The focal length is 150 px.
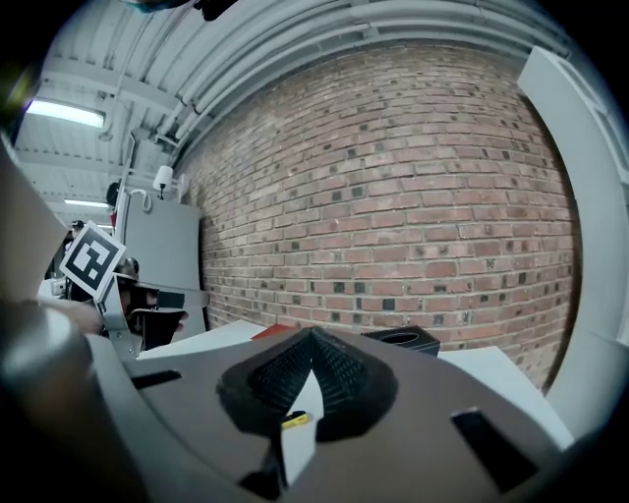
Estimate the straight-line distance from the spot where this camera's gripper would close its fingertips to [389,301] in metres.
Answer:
0.451

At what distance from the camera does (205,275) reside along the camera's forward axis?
931mm

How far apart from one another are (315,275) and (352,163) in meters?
0.459

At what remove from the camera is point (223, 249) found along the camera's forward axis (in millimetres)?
829

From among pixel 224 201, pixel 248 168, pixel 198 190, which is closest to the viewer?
pixel 248 168

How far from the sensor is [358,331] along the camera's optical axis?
1.640 ft

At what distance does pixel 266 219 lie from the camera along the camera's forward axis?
681mm

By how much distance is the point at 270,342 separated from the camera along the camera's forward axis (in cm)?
8.6

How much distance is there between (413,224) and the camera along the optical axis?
432 mm

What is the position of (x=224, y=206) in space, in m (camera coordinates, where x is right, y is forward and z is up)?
(-0.576, 0.833, 0.291)

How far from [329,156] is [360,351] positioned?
0.659 meters

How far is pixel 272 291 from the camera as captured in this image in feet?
2.181

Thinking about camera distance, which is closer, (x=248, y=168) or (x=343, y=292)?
(x=343, y=292)

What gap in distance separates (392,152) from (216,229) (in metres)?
1.043

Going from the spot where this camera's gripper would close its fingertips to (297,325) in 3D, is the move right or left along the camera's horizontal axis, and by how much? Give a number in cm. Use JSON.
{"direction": "left", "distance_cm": 7.4}

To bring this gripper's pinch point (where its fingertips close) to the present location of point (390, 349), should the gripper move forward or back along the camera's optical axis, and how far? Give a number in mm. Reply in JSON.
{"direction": "back", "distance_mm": 32}

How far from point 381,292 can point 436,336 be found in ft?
0.842

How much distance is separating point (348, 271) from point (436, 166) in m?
0.494

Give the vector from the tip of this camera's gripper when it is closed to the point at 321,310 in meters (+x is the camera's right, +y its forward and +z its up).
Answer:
(0.031, 0.456, -0.176)

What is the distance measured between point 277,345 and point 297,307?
55.9 cm

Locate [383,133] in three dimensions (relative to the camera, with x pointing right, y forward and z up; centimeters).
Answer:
(26.5, 45.7, 46.6)

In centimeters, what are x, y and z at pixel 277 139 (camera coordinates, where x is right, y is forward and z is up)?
(-20.2, 66.6, 59.9)

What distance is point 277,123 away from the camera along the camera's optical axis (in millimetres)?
671

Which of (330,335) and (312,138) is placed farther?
(312,138)

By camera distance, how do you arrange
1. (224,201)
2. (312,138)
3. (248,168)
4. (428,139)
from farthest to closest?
1. (224,201)
2. (248,168)
3. (312,138)
4. (428,139)

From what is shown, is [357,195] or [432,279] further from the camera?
[357,195]

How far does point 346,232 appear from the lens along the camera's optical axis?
52.7cm
